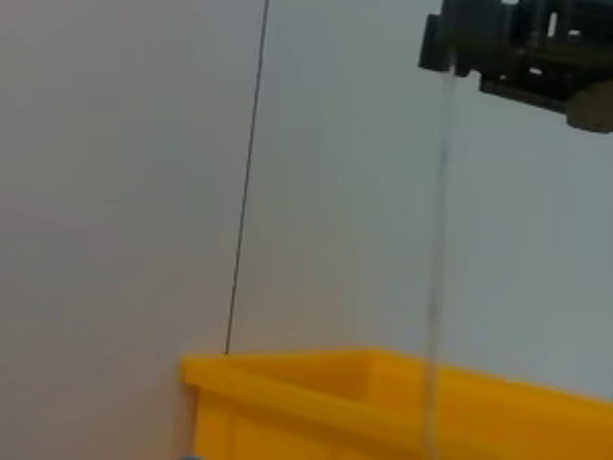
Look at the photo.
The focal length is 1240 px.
Question: Estimate, in the real 3D scene, the distance from the spot at pixel (74, 456) to the spot at pixel (522, 283). Answer in cm. Digits only.
Answer: 35.4

Question: Estimate the distance that separates the spot at pixel (428, 312) and the spot at pixel (104, 257). Answer in cm. Digits only.
Answer: 24.7

Question: Tell me how far it is between the spot at pixel (80, 121) and the spot at pixel (186, 406). Answer in cm. Digits only.
Answer: 14.9

Question: How far does the camera sit from the spot at pixel (80, 121)? Answer in cm. Digits only.
Answer: 51.5

Question: What's the range from the camera to the spot at pixel (104, 257)? Answer in cm. Digits only.
Answer: 53.5

Question: How far away does the spot at pixel (428, 312) sit from the point where this was shot? Answer in cm. Digits only.
Answer: 72.2

Question: Is the spot at pixel (186, 406) less than 100cm from the camera?
Answer: Yes

